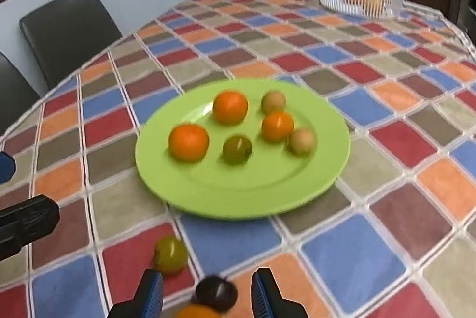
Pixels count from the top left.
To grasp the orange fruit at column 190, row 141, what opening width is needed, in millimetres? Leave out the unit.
39
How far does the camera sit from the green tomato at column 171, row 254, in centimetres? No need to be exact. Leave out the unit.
22
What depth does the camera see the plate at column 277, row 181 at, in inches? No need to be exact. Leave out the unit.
11
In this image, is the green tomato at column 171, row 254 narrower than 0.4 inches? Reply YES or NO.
NO
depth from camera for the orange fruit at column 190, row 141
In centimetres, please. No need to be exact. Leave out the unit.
29
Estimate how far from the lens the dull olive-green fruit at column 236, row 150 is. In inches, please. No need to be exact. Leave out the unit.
11
